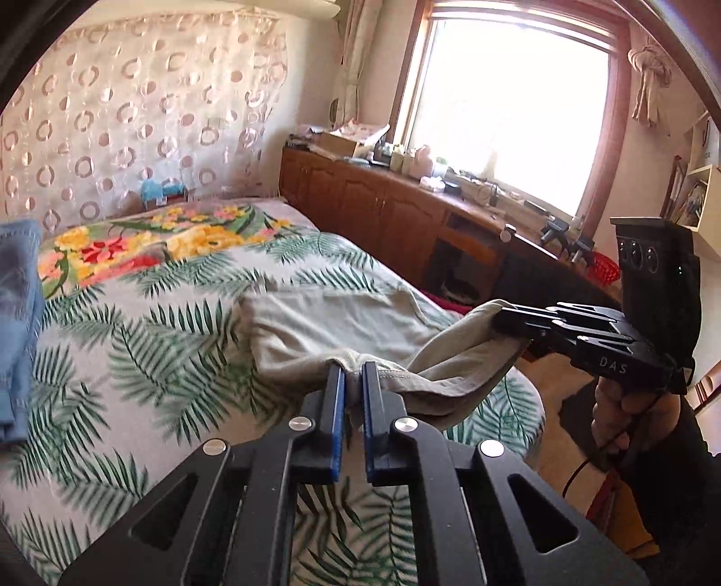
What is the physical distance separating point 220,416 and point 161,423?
53mm

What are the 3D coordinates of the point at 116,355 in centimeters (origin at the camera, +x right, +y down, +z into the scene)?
(-23.7, 5.3, 20.0)

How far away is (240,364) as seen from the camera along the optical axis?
0.242m

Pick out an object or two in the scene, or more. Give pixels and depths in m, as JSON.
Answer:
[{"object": "palm-leaf bedspread", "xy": [135, 343], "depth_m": 0.220}, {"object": "wooden cabinet", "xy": [406, 217], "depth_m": 1.409}]

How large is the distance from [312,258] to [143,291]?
25.3cm

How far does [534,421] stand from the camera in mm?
252

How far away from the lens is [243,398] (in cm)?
21.5

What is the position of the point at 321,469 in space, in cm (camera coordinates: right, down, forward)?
(-0.9, 4.5, 6.6)

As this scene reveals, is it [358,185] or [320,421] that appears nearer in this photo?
[320,421]

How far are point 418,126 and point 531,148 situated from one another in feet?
2.718

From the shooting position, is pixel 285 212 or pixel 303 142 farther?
pixel 303 142

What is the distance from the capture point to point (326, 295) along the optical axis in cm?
32.5

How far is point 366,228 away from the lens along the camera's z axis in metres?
1.624

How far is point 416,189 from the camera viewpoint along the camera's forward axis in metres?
1.310

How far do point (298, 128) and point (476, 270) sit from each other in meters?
1.671

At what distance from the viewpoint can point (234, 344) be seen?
10.19 inches

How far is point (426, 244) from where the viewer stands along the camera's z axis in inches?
54.37
